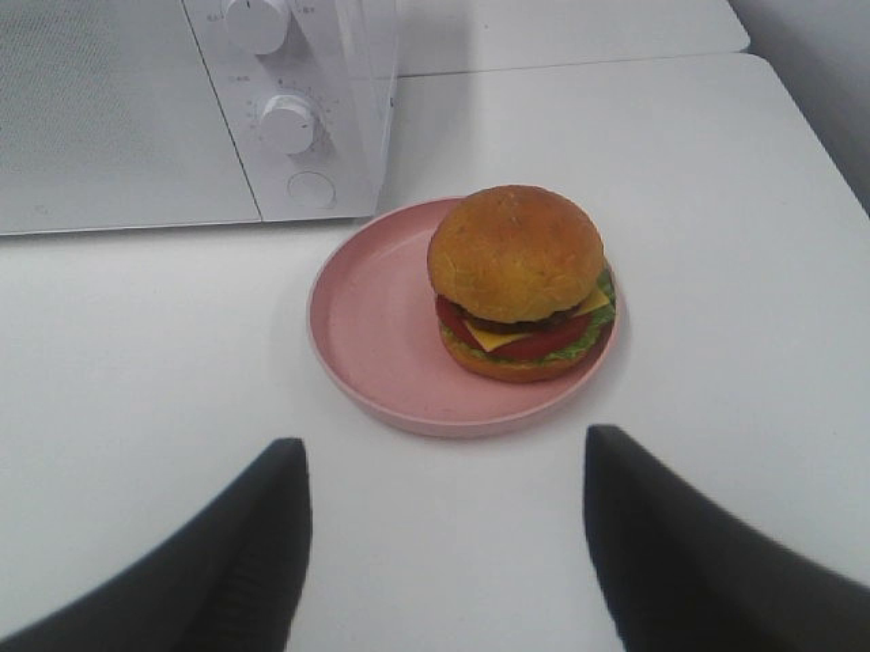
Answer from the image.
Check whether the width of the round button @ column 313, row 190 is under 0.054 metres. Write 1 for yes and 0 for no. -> 1
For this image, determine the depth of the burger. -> Roughly 0.372 metres
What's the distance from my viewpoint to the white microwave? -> Roughly 0.471 metres
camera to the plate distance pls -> Roughly 0.468 metres
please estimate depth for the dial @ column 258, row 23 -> Roughly 0.407 metres
